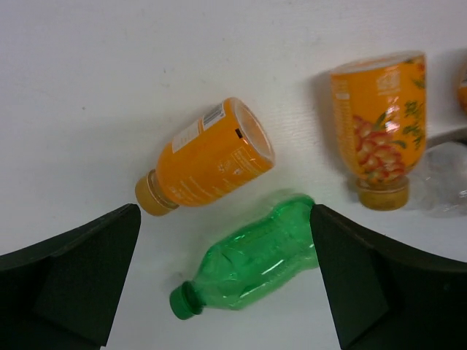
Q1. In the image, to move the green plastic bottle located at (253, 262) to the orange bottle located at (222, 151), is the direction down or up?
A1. up

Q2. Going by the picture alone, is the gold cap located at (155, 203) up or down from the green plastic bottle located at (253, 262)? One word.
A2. up

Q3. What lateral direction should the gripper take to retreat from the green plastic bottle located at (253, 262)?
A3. left

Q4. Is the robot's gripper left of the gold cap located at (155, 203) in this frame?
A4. no

